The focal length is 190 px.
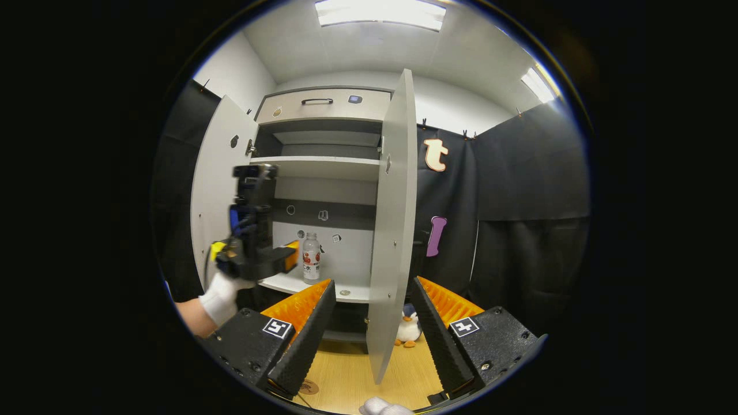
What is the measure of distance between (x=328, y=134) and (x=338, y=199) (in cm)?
28.0

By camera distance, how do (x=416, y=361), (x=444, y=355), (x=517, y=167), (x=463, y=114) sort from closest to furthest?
1. (x=444, y=355)
2. (x=416, y=361)
3. (x=517, y=167)
4. (x=463, y=114)

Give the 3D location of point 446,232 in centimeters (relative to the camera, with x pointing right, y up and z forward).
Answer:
(54.6, -5.4, 117.5)

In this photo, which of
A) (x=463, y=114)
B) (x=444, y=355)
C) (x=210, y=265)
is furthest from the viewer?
(x=463, y=114)

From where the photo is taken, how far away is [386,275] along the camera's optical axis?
1.002ft

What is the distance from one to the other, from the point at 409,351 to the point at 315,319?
756 millimetres

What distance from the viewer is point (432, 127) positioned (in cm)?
116.0

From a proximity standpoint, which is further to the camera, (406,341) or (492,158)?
(492,158)

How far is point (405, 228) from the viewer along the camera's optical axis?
225 millimetres

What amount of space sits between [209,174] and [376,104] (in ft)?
1.64

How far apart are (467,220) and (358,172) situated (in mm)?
998

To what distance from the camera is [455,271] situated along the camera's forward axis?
118.0 cm

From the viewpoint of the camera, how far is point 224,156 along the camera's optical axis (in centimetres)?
37.3

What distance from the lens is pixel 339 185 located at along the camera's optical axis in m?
0.70

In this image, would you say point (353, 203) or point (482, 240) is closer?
point (353, 203)

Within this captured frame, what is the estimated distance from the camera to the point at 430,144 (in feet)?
3.80

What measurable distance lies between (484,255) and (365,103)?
122.7 cm

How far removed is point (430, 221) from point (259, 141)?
1.05 metres

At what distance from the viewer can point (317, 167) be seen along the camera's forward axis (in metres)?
0.49

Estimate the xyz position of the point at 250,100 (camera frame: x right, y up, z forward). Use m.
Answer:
(-0.930, 1.157, 1.007)

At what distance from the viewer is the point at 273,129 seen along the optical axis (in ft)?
1.70

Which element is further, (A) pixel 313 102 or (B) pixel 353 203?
(B) pixel 353 203

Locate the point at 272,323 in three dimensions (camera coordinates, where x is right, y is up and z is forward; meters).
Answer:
(-0.045, -0.055, 0.073)
